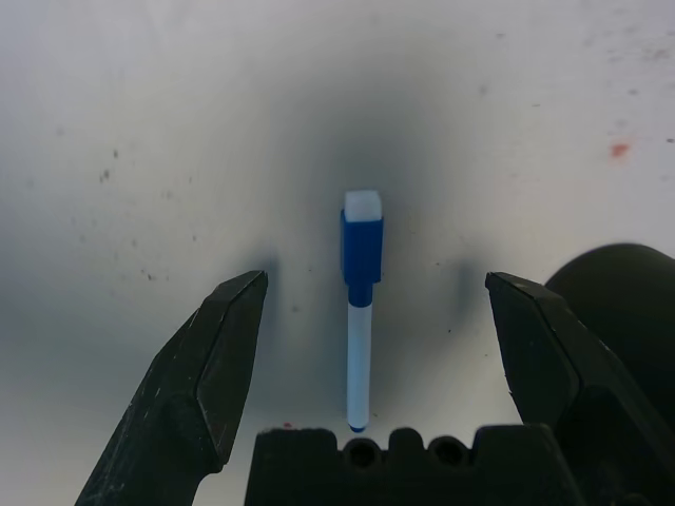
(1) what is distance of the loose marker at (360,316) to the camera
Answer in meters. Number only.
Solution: 0.144
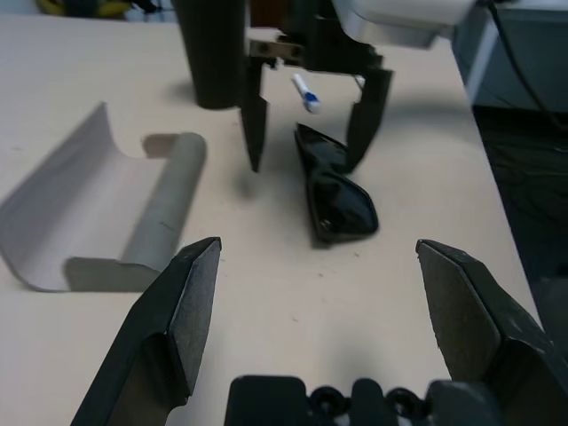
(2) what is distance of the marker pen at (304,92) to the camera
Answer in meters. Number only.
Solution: 0.406
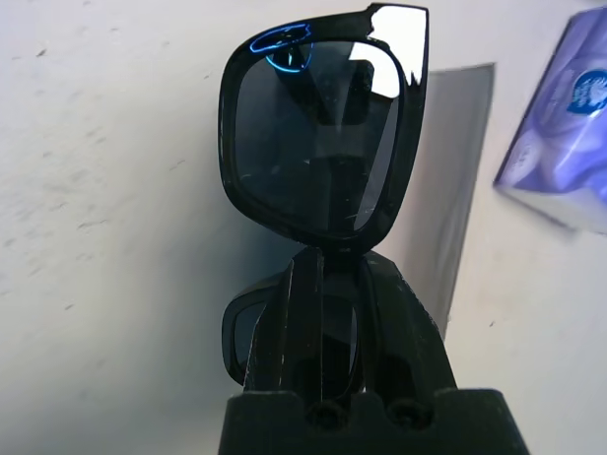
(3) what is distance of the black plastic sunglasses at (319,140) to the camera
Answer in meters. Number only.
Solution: 0.110
